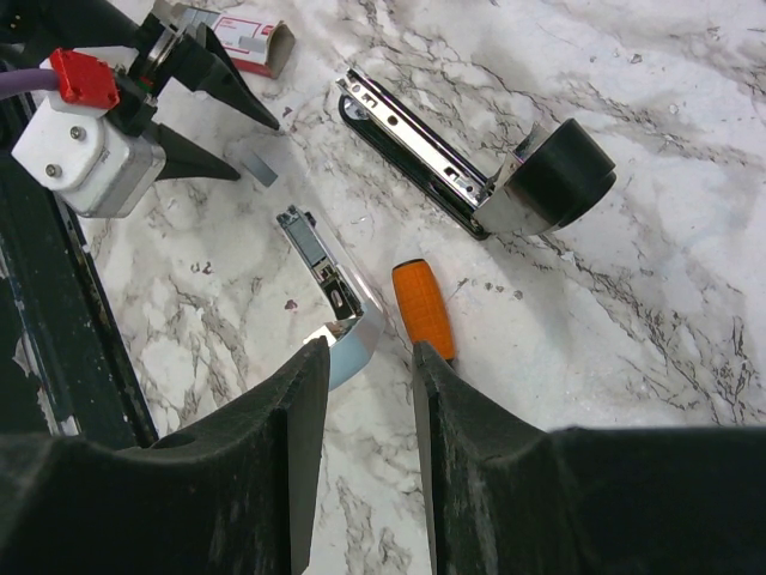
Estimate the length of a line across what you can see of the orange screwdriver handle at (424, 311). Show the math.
Physical span ~ 2.6 cm
Opposite edges: (404, 319), (444, 305)
Apparent span = sqrt((444 - 404)**2 + (319 - 305)**2) = 42 px
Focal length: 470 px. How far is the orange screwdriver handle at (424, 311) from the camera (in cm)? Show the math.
Distance from the camera = focal length * physical span / apparent span = 470 * 2.6 / 42 = 29.1 cm
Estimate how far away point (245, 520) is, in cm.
6.6
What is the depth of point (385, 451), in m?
0.296
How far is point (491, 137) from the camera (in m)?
0.312
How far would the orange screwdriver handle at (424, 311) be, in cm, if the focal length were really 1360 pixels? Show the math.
Distance from the camera = focal length * physical span / apparent span = 1360 * 2.6 / 42 = 84.2 cm
